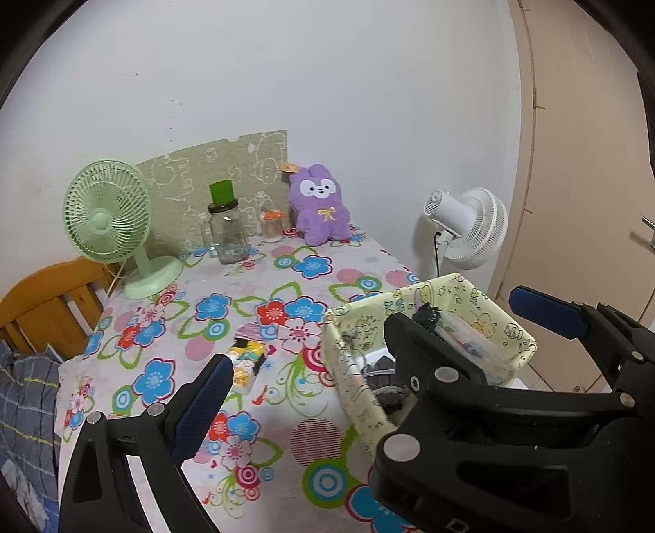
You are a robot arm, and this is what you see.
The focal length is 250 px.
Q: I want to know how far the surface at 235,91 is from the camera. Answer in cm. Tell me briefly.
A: About 44.7 cm.
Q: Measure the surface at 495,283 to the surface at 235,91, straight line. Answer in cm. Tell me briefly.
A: About 142.7 cm.
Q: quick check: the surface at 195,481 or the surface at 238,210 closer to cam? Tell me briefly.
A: Closer: the surface at 195,481
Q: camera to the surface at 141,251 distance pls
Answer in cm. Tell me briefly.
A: That's 46.3 cm.
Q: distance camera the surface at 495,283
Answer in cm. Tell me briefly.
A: Its depth is about 117.2 cm.
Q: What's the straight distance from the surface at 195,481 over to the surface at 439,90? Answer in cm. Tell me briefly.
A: Approximately 108.3 cm.
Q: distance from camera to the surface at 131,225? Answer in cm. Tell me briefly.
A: Around 34.9 cm.
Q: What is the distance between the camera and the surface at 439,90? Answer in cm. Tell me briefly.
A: Close to 59.3 cm.
